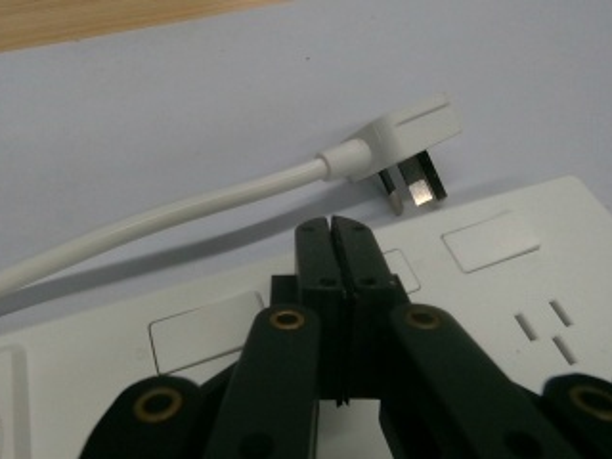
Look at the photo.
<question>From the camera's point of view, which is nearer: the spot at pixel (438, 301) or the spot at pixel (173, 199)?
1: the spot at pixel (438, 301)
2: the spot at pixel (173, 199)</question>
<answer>1</answer>
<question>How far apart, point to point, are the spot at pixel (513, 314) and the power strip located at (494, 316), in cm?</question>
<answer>0.6 centimeters</answer>
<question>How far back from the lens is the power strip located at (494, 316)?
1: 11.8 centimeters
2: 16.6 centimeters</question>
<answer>1</answer>
